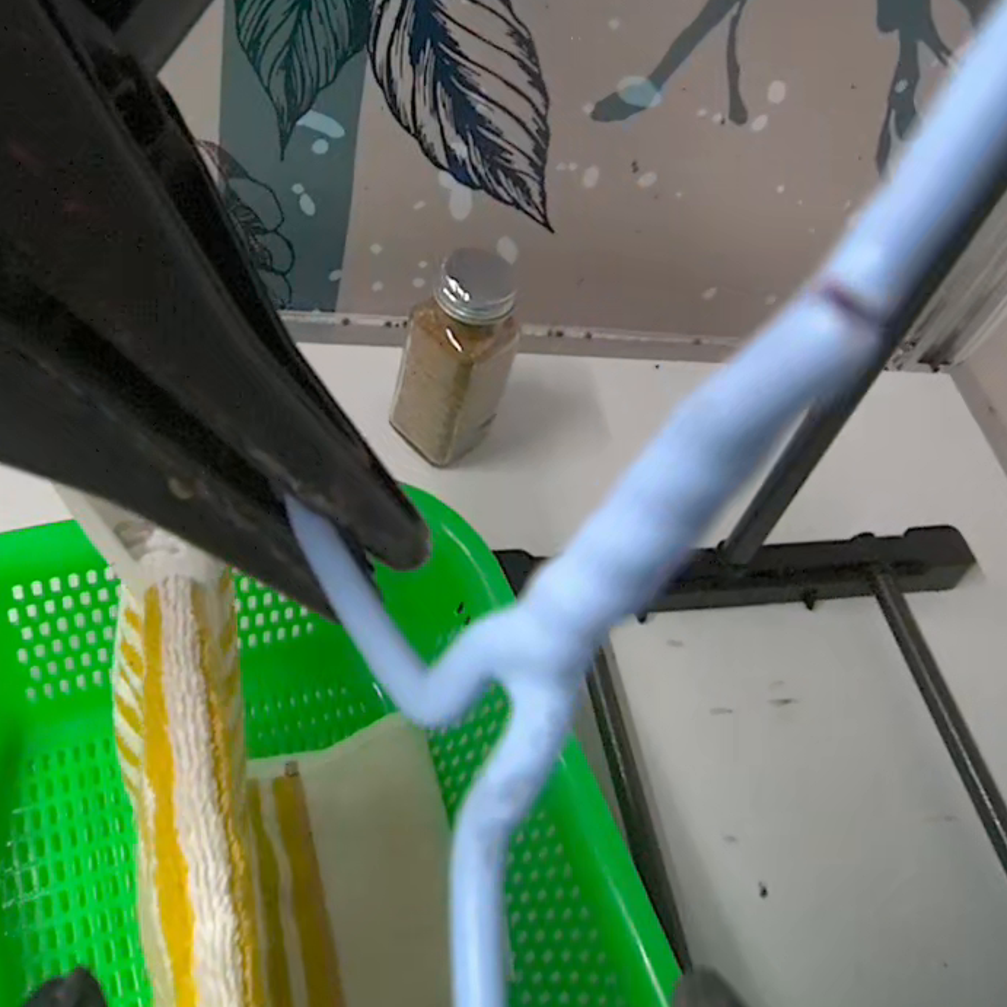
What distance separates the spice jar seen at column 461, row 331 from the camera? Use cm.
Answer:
about 51.6cm
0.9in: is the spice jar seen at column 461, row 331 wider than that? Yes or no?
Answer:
yes
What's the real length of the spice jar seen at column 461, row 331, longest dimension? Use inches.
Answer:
about 4.7in
